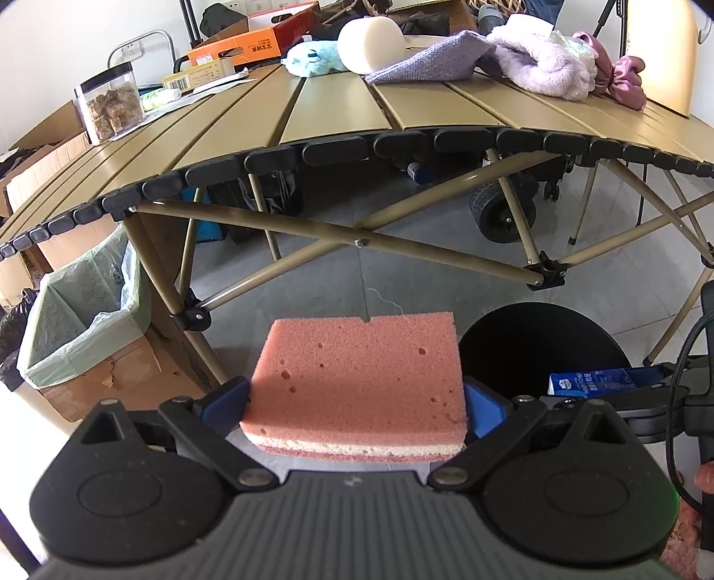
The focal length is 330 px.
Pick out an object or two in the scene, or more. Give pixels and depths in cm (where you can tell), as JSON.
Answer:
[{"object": "pink sponge", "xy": [361, 370], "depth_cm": 12.7}, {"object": "clear jar", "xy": [111, 104]}, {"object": "slatted folding table", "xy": [338, 106], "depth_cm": 18.2}, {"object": "green bag", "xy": [85, 321]}, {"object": "fluffy lilac towel", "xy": [540, 67], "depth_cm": 17.4}, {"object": "purple cloth", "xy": [437, 60], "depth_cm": 18.8}]

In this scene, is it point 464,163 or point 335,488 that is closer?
point 335,488

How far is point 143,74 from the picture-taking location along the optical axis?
855mm

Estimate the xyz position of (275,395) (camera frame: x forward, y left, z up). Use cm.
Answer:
(12.4, 3.1, -3.8)

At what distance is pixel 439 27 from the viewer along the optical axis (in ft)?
1.70

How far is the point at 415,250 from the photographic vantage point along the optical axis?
281 millimetres

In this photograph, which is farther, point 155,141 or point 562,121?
point 155,141

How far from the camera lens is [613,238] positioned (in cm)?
29.7

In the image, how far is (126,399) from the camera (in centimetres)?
36.2

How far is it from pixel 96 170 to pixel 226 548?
0.30 metres

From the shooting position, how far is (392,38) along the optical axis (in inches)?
9.34

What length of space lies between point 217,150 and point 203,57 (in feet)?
2.16

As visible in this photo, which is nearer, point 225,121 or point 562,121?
point 562,121

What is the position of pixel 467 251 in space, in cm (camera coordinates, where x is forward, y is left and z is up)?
(83.2, -29.1, 12.2)

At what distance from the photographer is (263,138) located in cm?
15.3

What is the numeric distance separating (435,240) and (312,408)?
2.672 ft

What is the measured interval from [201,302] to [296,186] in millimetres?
513

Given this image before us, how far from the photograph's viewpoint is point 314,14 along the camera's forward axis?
63.3cm
